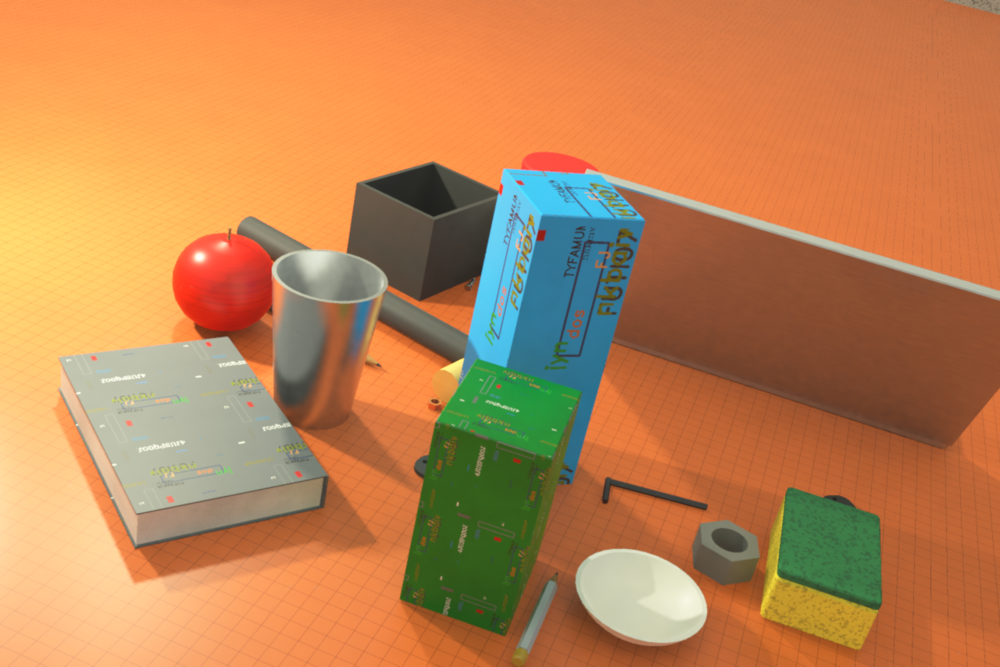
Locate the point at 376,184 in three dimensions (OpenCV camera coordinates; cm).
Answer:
(-11.1, -13.3, 101.0)

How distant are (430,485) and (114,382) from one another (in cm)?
26.0

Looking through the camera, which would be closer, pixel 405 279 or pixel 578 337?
pixel 578 337

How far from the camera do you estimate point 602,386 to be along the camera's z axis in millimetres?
924

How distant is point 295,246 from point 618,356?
0.30 meters

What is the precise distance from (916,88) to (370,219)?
1526mm

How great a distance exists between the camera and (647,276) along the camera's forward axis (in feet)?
2.93

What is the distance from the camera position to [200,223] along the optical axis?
104.1cm

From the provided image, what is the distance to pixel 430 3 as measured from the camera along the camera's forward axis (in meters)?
1.99

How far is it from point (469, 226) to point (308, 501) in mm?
370

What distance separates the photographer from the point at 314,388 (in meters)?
0.77

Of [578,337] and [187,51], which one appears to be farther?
[187,51]

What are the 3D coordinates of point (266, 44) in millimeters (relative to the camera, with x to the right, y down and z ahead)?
(-327, -406, 1579)

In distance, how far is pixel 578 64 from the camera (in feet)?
5.97

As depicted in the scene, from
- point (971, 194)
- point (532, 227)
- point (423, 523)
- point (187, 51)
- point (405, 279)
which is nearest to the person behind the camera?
point (423, 523)

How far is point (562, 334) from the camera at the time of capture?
723 millimetres

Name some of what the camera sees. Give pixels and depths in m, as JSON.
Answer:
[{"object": "book", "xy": [187, 440], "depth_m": 0.709}, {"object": "cup", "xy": [322, 333], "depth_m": 0.743}]

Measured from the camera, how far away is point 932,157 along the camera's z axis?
68.76 inches
